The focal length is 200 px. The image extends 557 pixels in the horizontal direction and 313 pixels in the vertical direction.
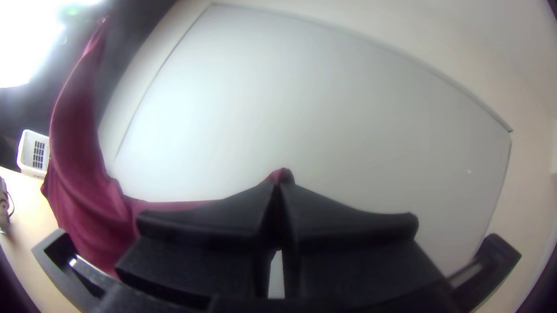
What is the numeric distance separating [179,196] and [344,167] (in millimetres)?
674

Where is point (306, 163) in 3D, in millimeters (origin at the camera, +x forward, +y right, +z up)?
(637, 89, -100)

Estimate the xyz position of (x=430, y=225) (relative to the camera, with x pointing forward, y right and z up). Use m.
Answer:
(0.468, 0.508, -0.311)

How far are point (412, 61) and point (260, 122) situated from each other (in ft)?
2.081

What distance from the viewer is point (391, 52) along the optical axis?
2.072ft

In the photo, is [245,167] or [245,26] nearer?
[245,167]

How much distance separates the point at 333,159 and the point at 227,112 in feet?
1.455

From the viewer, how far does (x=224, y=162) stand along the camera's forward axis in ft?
2.382

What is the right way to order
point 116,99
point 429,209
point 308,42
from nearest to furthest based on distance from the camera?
1. point 429,209
2. point 308,42
3. point 116,99

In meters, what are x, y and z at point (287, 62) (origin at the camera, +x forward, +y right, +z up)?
(0.751, 0.033, 0.278)

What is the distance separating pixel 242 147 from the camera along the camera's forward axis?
719 millimetres

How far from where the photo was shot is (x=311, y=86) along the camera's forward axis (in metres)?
0.696

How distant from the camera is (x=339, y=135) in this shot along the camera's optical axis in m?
0.626

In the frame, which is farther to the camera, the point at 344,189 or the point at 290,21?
the point at 290,21

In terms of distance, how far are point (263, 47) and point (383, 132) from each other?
59.3 centimetres

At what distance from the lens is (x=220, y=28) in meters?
0.936

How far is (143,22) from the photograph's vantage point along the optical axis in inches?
44.81

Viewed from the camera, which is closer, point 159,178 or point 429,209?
point 429,209

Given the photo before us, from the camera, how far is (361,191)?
22.25 inches

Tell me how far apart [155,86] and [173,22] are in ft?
1.789

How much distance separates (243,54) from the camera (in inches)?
32.65

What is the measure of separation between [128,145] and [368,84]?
4.227 feet

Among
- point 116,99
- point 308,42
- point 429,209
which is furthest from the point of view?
point 116,99
